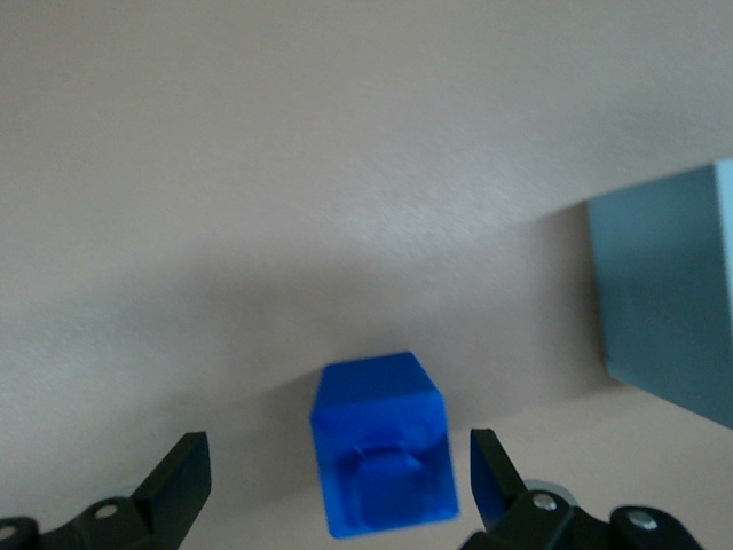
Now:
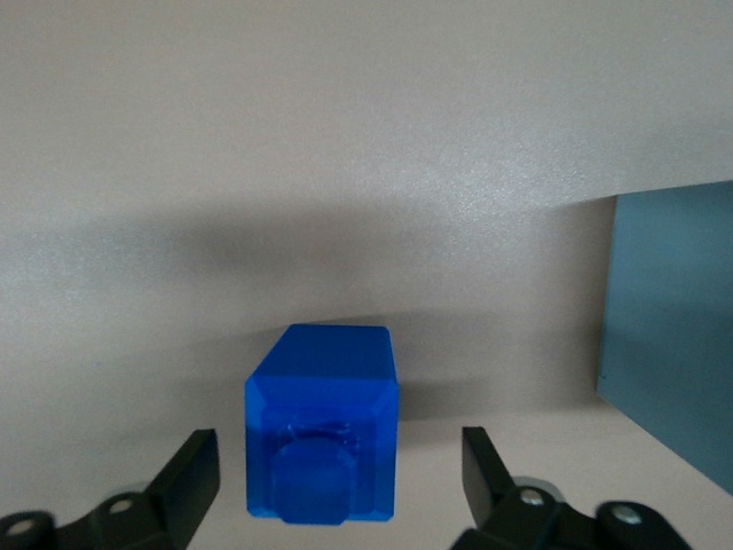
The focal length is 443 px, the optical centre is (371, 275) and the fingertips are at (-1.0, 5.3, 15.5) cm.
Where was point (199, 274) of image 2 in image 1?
[231, 332]
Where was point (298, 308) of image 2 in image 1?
[329, 348]
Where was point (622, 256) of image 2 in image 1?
[603, 249]
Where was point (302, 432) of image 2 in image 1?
[370, 451]
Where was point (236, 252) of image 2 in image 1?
[261, 307]
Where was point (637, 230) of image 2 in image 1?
[611, 226]
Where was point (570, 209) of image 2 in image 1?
[549, 218]
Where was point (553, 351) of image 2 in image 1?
[561, 344]
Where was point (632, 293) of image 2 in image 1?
[619, 280]
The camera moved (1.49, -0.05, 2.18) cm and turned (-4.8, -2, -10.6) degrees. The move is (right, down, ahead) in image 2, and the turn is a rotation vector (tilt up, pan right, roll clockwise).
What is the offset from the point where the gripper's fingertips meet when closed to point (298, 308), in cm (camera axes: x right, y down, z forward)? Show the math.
In image 1: (329, 348)
Lens distortion: small
Without the rotation = (329, 348) rotated by (4.8, 2, 10.6) degrees = (336, 303)
Parallax in x = 336 - 298 = 38 px
Pixels from centre = 336 - 371 = -35 px
Depth = (focal length · move right - pixels from centre · move ahead) / parallax = (443 · 1.49 - (-35) · 2.18) / 38 = (660.07 - (-76.3)) / 38 = 736.37 / 38 = 19.4 cm
Right of the camera = (x - centre x) · depth / focal length = (298 - 371) · 19.4 / 443 = -3.2 cm
Down from the camera = (y - centre y) · depth / focal length = (308 - 275) · 19.4 / 443 = 1.4 cm
From the fingertips = (right, down, depth) - fingertips = (-3.2, 1.4, 19.4) - (-1.0, 5.3, 15.5) = (-2.2, -3.9, 3.9) cm
Between the fingers? no
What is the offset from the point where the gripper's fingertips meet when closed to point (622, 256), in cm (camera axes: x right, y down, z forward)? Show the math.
In image 1: (603, 249)
Lens distortion: small
Without the rotation = (603, 249) rotated by (4.8, 2, 10.6) degrees = (628, 257)
Parallax in x = 628 - 622 = 6 px, too small to triangulate
Depth ≈ 18.4 cm
Right of the camera = (x - centre x) · depth / focal length = (622 - 371) · 18.4 / 443 = 10.4 cm
Down from the camera = (y - centre y) · depth / focal length = (256 - 275) · 18.4 / 443 = -0.8 cm
From the fingertips = (right, down, depth) - fingertips = (10.4, -0.8, 18.4) - (-1.0, 5.3, 15.5) = (11.4, -6.1, 2.9) cm
Between the fingers? no
